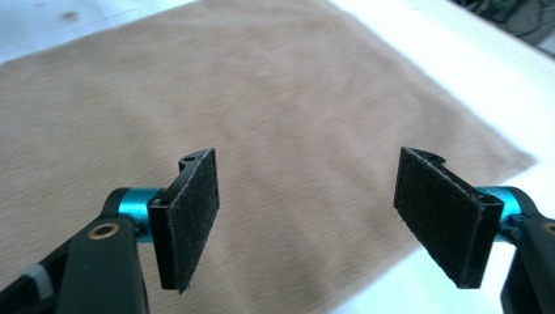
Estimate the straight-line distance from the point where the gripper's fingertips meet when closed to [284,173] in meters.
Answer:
0.10

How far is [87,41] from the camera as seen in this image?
0.31 metres

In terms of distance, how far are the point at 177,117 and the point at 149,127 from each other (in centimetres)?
2.4

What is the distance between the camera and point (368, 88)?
0.856 feet

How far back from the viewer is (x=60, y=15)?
334mm

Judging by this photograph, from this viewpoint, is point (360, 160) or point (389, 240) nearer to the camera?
point (389, 240)

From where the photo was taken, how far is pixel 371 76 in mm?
269

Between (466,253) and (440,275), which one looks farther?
(440,275)

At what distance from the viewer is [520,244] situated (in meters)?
0.06

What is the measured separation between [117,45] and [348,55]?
24.4 cm

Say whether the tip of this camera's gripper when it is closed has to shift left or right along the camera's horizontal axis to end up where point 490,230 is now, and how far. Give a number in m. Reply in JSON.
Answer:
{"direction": "right", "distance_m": 0.043}

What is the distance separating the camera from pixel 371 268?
180mm

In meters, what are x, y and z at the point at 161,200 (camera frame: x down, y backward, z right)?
(0.011, -0.073, -0.030)

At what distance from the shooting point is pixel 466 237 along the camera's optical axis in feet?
0.23

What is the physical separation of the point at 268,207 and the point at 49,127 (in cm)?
20.6

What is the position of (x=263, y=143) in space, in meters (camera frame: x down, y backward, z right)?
(-0.011, -0.232, -0.011)

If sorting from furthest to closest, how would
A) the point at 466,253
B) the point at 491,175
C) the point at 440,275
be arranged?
the point at 491,175 → the point at 440,275 → the point at 466,253

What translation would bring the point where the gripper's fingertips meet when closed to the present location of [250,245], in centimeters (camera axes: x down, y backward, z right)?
(5.2, -7.6, -2.6)

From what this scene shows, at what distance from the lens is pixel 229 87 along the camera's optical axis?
0.27m

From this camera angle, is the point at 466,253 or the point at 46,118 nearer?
the point at 466,253

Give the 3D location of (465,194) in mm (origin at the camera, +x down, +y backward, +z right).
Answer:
(10, -72, 48)

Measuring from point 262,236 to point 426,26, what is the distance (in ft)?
0.94

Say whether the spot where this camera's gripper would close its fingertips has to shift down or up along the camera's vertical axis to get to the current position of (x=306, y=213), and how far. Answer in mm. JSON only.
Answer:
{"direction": "down", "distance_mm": 34}

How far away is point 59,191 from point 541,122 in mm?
392

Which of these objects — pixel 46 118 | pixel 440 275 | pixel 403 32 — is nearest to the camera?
pixel 440 275

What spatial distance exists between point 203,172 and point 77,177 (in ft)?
0.59

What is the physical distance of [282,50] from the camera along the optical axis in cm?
29.0
